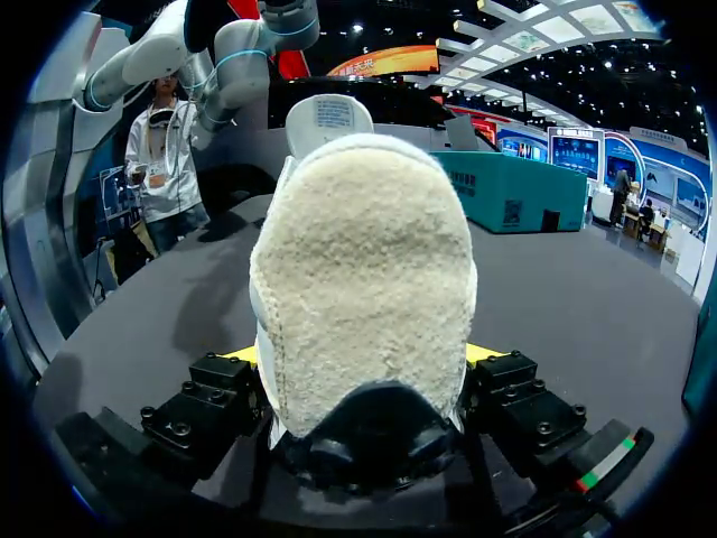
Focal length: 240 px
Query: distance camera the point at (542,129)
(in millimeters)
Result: Roughly 4938 mm.
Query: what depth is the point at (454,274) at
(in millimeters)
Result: Its depth is about 60 mm.
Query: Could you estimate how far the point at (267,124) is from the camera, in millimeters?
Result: Maybe 2195 mm.
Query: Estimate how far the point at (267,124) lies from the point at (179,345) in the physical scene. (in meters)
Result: It comes to 2.73 m.
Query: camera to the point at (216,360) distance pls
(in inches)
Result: 3 in, roughly.
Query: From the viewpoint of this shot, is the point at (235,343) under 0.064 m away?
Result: no
